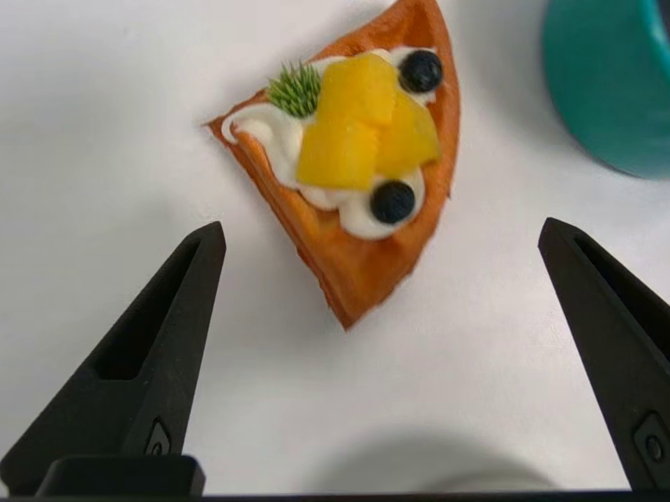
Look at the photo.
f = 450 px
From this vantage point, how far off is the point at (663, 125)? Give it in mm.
I'd estimate 130 millimeters.
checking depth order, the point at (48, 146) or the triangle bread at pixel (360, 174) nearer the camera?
The triangle bread at pixel (360, 174) is closest.
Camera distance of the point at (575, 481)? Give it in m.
Looks like 0.185 meters.
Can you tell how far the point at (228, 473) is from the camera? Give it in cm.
Close to 18.8 centimeters.
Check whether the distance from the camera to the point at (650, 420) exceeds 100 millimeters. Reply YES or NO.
NO
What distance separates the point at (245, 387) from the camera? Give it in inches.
The depth is 7.4 inches.
